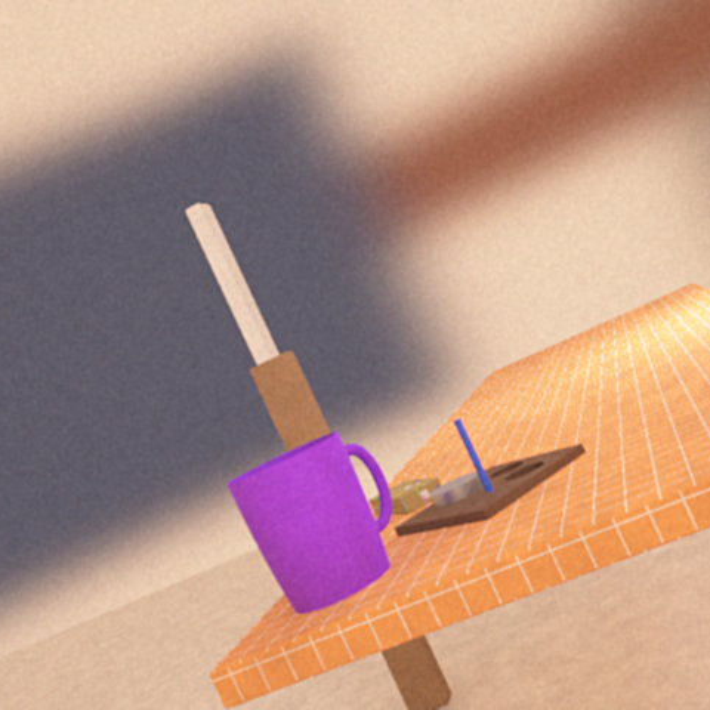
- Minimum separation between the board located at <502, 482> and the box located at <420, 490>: 5 centimeters
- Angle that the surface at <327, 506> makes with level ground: 88 degrees
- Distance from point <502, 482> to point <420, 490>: 14 centimeters
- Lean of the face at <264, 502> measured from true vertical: 1 degree
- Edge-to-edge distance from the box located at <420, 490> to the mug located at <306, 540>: 13 centimeters
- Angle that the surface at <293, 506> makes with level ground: 88 degrees
